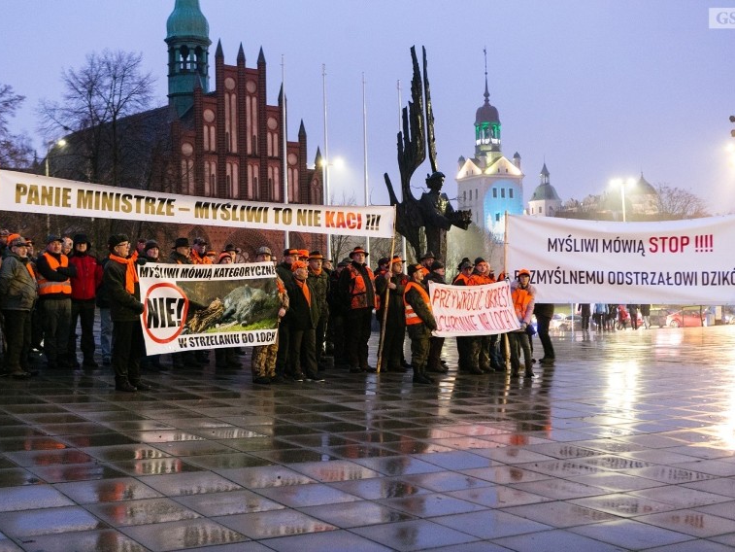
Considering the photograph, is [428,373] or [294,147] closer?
[428,373]

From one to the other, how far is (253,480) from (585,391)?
22.0 ft

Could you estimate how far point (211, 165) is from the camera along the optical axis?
2825 inches

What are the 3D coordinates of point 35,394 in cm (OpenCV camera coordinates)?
(-361, 128, 1079)

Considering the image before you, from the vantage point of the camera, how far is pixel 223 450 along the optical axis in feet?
25.7

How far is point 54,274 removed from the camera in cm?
1332

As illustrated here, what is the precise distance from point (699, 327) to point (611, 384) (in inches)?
966

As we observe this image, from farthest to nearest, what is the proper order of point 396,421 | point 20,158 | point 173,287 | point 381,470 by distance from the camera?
1. point 20,158
2. point 173,287
3. point 396,421
4. point 381,470

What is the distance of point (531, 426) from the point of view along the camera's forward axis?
376 inches

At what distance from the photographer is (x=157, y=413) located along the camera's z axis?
9.70 m

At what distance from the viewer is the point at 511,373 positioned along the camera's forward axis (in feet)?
48.0

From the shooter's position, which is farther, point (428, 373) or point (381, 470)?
point (428, 373)

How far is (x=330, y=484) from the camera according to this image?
22.2 ft

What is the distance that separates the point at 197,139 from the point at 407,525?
67.4 metres

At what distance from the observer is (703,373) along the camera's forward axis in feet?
49.3

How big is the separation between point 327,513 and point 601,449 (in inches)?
126

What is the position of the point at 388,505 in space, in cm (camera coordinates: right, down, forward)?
(13, 144, 622)

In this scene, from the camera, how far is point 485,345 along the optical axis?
49.7 ft

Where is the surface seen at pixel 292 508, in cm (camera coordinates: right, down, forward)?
(-46, 143, 608)

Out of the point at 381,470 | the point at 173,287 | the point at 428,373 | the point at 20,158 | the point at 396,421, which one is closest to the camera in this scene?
the point at 381,470

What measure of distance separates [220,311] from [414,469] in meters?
5.66

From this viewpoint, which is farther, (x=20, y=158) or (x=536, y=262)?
(x=20, y=158)

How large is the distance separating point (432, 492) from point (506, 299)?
840cm
